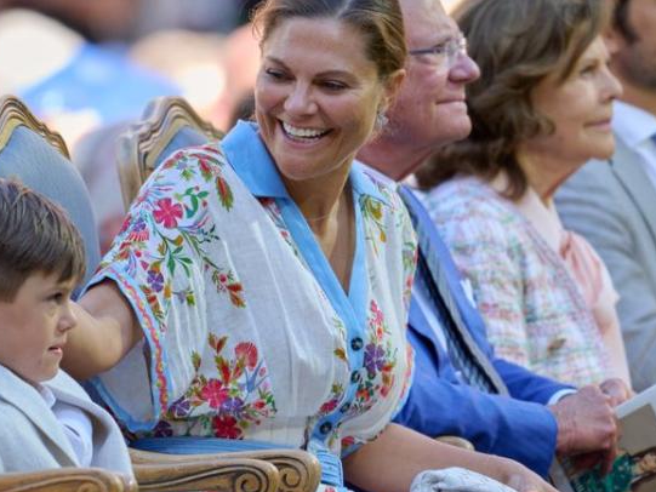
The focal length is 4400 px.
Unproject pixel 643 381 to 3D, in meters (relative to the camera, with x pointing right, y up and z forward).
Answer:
(0.74, -0.32, 10.38)

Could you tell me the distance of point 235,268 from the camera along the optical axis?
769cm

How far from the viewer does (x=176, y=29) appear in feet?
81.9

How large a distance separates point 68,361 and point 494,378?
205cm

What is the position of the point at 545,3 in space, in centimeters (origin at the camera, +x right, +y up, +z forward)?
(49, 55, 994)

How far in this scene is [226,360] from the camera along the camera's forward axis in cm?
762

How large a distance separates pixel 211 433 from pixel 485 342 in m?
1.60

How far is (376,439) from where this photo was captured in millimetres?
8318

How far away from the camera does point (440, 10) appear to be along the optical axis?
9378 mm

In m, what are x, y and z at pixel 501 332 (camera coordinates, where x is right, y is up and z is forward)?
(0.37, -0.19, 9.47)

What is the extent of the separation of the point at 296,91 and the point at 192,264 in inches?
15.1

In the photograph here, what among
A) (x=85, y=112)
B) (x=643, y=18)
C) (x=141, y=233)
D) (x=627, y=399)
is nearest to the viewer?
(x=141, y=233)

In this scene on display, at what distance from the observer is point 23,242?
6.75 m

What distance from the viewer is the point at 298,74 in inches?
306

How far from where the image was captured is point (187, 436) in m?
7.67

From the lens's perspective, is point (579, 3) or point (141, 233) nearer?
point (141, 233)

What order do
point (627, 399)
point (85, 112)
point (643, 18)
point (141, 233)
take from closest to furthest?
point (141, 233) < point (627, 399) < point (643, 18) < point (85, 112)

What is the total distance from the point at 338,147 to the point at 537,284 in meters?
1.73

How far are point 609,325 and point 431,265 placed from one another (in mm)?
952

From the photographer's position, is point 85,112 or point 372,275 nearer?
point 372,275

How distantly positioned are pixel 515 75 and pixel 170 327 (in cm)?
250

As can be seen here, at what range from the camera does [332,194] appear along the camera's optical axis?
8087 mm

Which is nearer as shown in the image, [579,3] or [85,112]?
[579,3]
